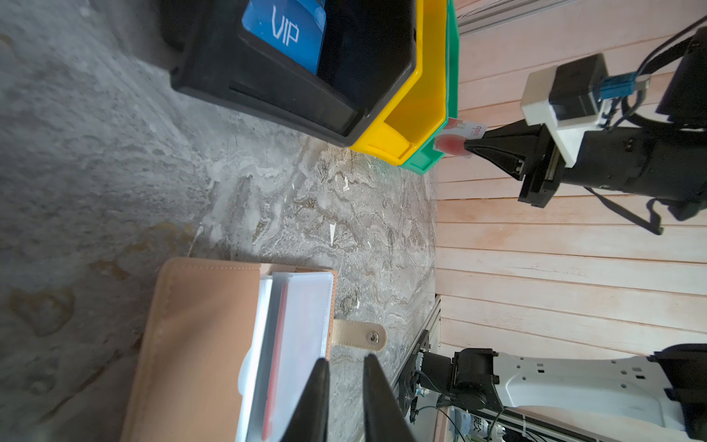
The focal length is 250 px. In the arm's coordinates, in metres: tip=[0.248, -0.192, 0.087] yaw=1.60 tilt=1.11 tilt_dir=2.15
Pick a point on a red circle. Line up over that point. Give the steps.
Red circle: at (455, 137)
Going straight down, the gripper lands at: (240, 339)
Error right in the image ≈ 0.268 m
Error up in the image ≈ 0.164 m
Image right, in the arm's axes = (cos(yaw), sin(yaw)) = (cos(1.60), sin(1.60)) = (-0.029, 1.000)
Image up, in the arm's axes = (-sin(yaw), cos(yaw)) = (-1.000, -0.029)
Move = error right × image right + error up × image up = 0.268 × (-0.029, 1.000) + 0.164 × (-1.000, -0.029) = (-0.172, 0.263) m
Target = tip + move = (0.248, -0.192) + (-0.172, 0.263) = (0.076, 0.071) m
Distance to move = √((-0.172)² + 0.263²) = 0.314 m
Already lined up (within 0.02 m)? 0.314 ≥ 0.02, so no
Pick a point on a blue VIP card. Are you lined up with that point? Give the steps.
Blue VIP card: at (285, 30)
Going straight down, the gripper lands at: (240, 339)
Error right in the image ≈ 0.023 m
Error up in the image ≈ 0.158 m
Image right, in the arm's axes = (cos(yaw), sin(yaw)) = (cos(1.60), sin(1.60)) = (-0.029, 1.000)
Image up, in the arm's axes = (-sin(yaw), cos(yaw)) = (-1.000, -0.029)
Move = error right × image right + error up × image up = 0.023 × (-0.029, 1.000) + 0.158 × (-1.000, -0.029) = (-0.159, 0.018) m
Target = tip + move = (0.248, -0.192) + (-0.159, 0.018) = (0.089, -0.174) m
Distance to move = √((-0.159)² + 0.018²) = 0.160 m
Lined up (within 0.02 m)? 0.160 ≥ 0.02, so no
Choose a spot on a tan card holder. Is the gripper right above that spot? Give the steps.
Tan card holder: at (199, 344)
Going straight down, the gripper lands at: (240, 339)
Error right in the image ≈ -0.023 m
Error up in the image ≈ 0.007 m (measured parallel to the ground, though from here the point appears below the landing spot)
Image right, in the arm's axes = (cos(yaw), sin(yaw)) = (cos(1.60), sin(1.60)) = (-0.029, 1.000)
Image up, in the arm's axes = (-sin(yaw), cos(yaw)) = (-1.000, -0.029)
Move = error right × image right + error up × image up = -0.023 × (-0.029, 1.000) + 0.007 × (-1.000, -0.029) = (-0.006, -0.023) m
Target = tip + move = (0.248, -0.192) + (-0.006, -0.023) = (0.242, -0.215) m
Distance to move = √((-0.006)² + (-0.023)²) = 0.024 m
Lined up (within 0.02 m)? 0.024 ≥ 0.02, so no
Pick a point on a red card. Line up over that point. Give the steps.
Red card: at (275, 364)
Going straight down, the gripper lands at: (240, 339)
Error right in the image ≈ 0.026 m
Error up in the image ≈ -0.024 m
Image right, in the arm's axes = (cos(yaw), sin(yaw)) = (cos(1.60), sin(1.60)) = (-0.029, 1.000)
Image up, in the arm's axes = (-sin(yaw), cos(yaw)) = (-1.000, -0.029)
Move = error right × image right + error up × image up = 0.026 × (-0.029, 1.000) + (-0.024) × (-1.000, -0.029) = (0.023, 0.027) m
Target = tip + move = (0.248, -0.192) + (0.023, 0.027) = (0.271, -0.165) m
Distance to move = √(0.023² + 0.027²) = 0.035 m
Already lined up (within 0.02 m)? 0.035 ≥ 0.02, so no
